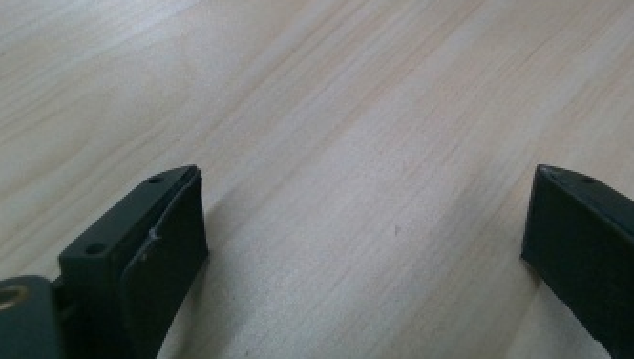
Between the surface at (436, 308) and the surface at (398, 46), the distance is 10.4 cm.
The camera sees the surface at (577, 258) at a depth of 8.2 cm.
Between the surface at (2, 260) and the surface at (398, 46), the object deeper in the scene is the surface at (398, 46).
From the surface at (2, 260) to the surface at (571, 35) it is 22.9 cm.
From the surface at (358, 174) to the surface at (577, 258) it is 7.4 cm.
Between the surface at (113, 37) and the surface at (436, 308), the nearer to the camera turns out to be the surface at (436, 308).
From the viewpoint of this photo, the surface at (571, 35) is 17.1 cm away.
